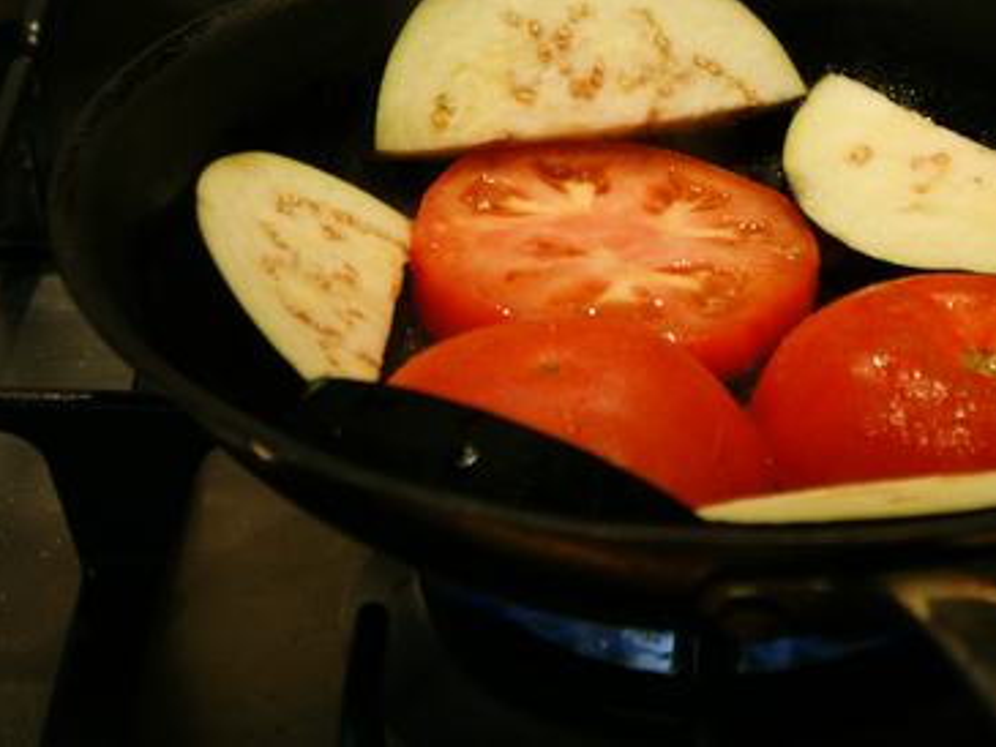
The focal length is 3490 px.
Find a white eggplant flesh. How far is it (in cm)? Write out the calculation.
Pixel: (574, 50)
Endpoints: (388, 66), (770, 34)
Span in the image = √((770 - 388)² + (66 - 34)²) = 383 px
Physical span ≈ 8.4 cm
Distance from the camera = focal length × physical span / span in the image = 3490 × 8.4 / 383 = 76.5 cm
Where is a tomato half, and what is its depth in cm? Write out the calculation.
Pixel: (612, 246)
Endpoints: (416, 224), (814, 268)
Span in the image = √((814 - 416)² + (268 - 224)²) = 400 px
Physical span ≈ 8.4 cm
Distance from the camera = focal length × physical span / span in the image = 3490 × 8.4 / 400 = 73.3 cm
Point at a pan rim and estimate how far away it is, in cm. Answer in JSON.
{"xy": [749, 541], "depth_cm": 60.2}
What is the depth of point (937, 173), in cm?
76.8
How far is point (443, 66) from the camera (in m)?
0.751
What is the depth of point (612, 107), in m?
0.760
